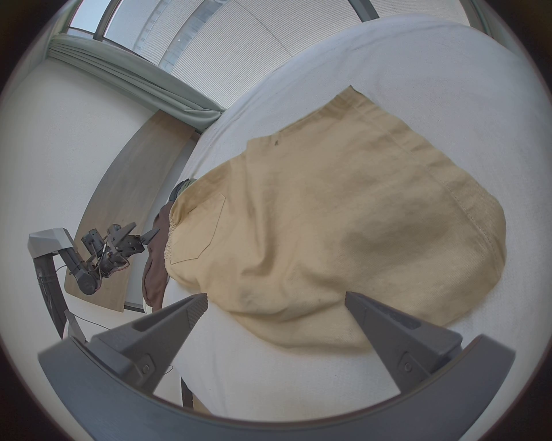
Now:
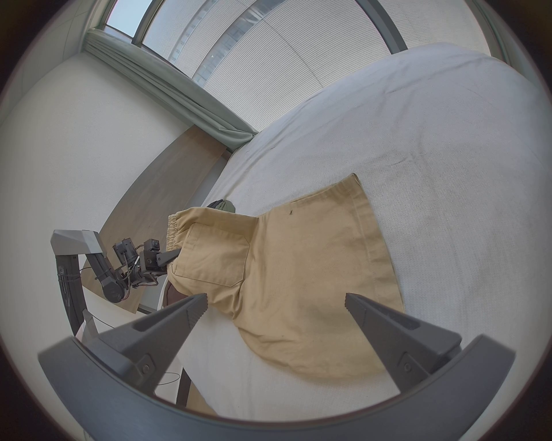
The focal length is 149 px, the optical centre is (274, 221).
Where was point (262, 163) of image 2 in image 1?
[226, 135]
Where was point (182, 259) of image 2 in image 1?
moved
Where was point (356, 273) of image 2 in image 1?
[309, 217]
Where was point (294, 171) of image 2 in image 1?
[253, 133]
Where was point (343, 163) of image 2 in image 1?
[299, 113]
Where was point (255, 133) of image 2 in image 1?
[223, 111]
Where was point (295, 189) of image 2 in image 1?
hidden
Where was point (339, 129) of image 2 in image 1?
[299, 87]
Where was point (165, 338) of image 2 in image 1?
on the gripper
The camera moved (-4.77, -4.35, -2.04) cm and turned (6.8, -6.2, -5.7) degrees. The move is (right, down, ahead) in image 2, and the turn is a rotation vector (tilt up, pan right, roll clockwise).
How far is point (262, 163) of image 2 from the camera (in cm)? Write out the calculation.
In image 1: (226, 135)
Lens distortion: too large to triangulate
Depth ≈ 57.7 cm
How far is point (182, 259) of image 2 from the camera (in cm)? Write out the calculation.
In image 1: it moved, so can't triangulate
Depth ≈ 25.9 cm
